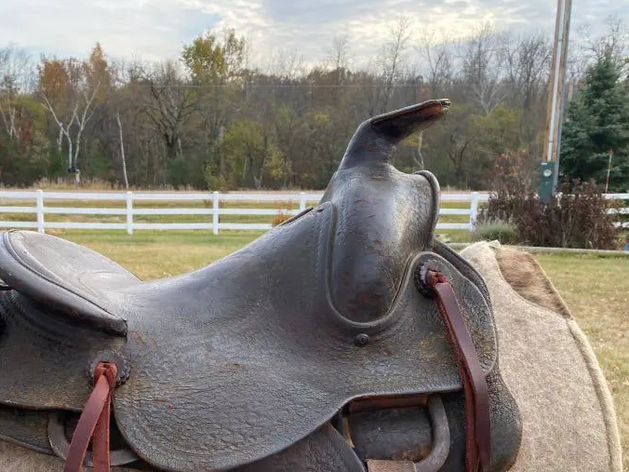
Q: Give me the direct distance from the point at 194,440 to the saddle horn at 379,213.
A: 28.9cm
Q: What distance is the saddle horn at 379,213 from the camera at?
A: 71.9cm
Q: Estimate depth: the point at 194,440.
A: 62.9cm
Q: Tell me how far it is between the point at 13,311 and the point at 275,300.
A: 26.0cm
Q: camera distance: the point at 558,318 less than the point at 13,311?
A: No
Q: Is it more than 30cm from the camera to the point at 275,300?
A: Yes
